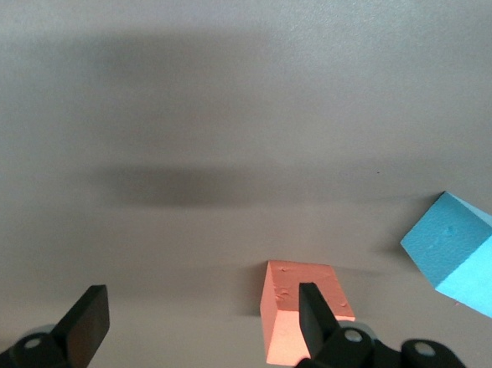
Q1. If a vertical line swept across the image from right to left, which would it hit last: the orange block near (x=286, y=349) or the cyan block near (x=447, y=244)?
A1. The orange block

Q2. If this picture were rotated 90 degrees clockwise, which of the orange block near (x=286, y=349) or the cyan block near (x=447, y=244) would be further left?
A2. The orange block

Q3. Once the photo is flipped top to bottom, which side of the frame holds the cyan block near (x=447, y=244), left or right?
A3. Right

